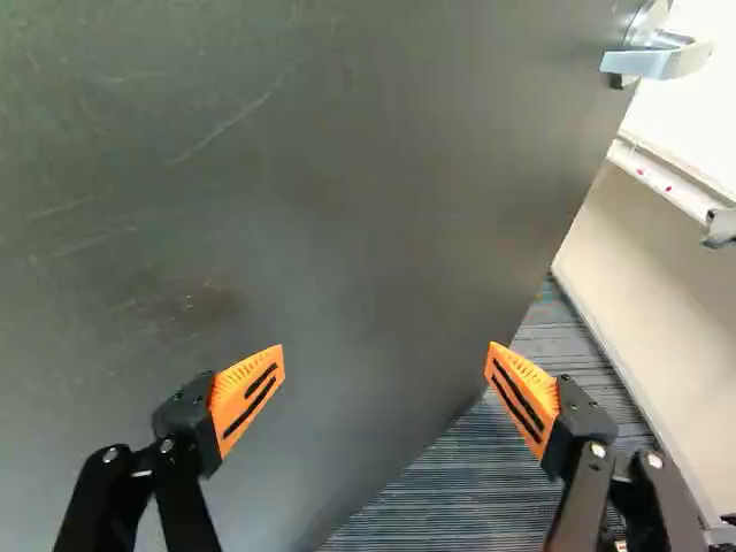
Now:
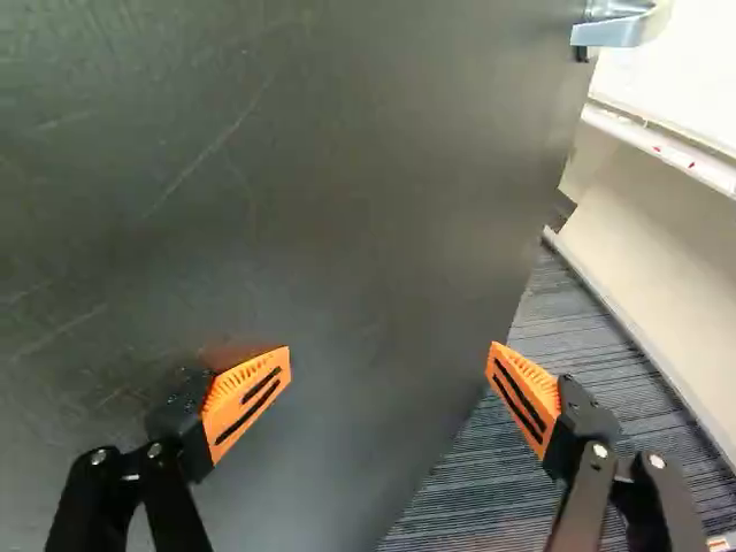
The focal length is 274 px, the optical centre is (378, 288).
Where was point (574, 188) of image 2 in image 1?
hidden
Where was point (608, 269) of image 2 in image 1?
[590, 284]
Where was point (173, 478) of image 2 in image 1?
on the gripper
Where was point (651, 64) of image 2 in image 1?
[644, 92]
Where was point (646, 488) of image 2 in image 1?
on the gripper
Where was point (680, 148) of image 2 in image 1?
[661, 173]
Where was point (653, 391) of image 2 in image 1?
[618, 402]
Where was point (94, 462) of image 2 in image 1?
on the gripper
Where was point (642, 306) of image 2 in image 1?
[616, 321]
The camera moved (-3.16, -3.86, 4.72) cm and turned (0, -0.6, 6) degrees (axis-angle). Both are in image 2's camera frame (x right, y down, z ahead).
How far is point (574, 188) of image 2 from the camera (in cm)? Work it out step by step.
In image 1: hidden, so can't triangulate
Depth: about 155.7 cm
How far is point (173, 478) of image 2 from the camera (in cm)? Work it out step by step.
In image 1: it moves with the camera, so can't triangulate
Depth: about 9.3 cm
